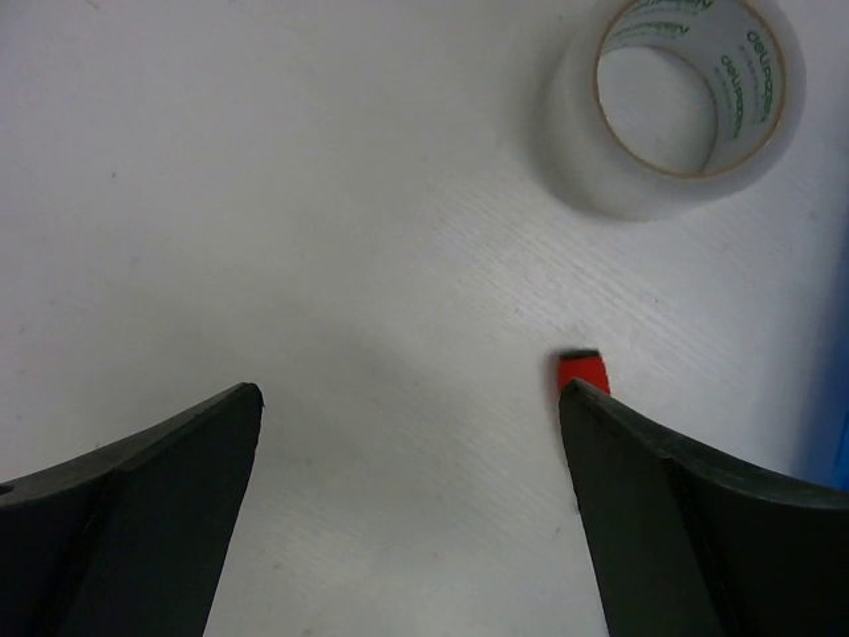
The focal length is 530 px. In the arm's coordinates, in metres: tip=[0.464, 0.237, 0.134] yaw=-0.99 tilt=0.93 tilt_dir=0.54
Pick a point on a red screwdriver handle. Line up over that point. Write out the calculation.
Red screwdriver handle: pixel (581, 366)
Spot straight below the gripper: (404, 375)
Error right in the picture ~ 0.080 m
Error up in the picture ~ 0.004 m
Picture right, in the arm's axes = (cos(yaw), sin(yaw)) = (cos(-0.99), sin(-0.99)) = (0.549, -0.836)
Picture up, in the arm's axes = (-sin(yaw), cos(yaw)) = (0.836, 0.549)
Move = error right * picture right + error up * picture up = 0.080 * (0.549, -0.836) + 0.004 * (0.836, 0.549) = (0.047, -0.065) m
Target = tip + move = (0.464, 0.237) + (0.047, -0.065) = (0.511, 0.172) m
Distance to move = sqrt(0.047**2 + (-0.065)**2) = 0.080 m
Lined up to begin with (within 0.02 m)? 0.080 >= 0.02, so no
